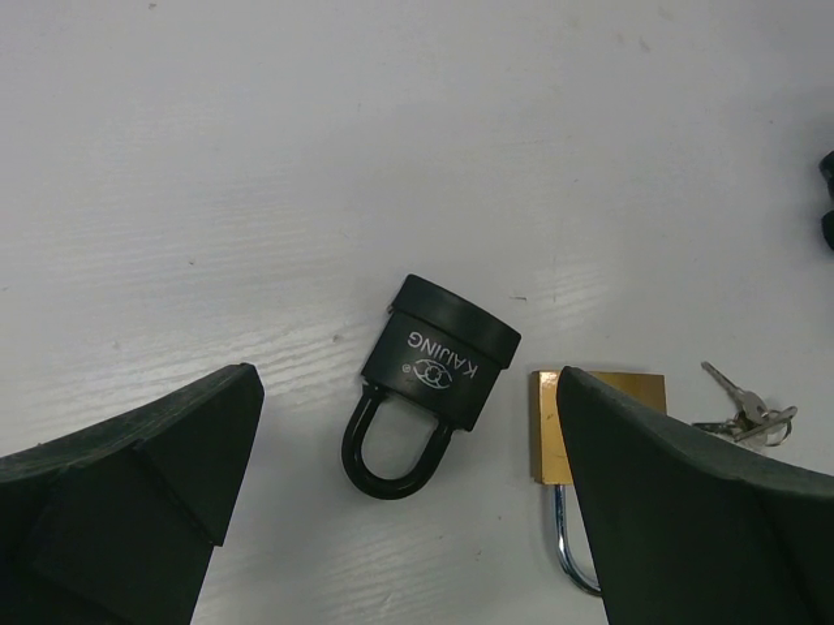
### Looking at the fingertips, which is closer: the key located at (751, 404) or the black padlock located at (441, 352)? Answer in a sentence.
Considering the key located at (751, 404) and the black padlock located at (441, 352), the one nearest the gripper tips turns out to be the black padlock.

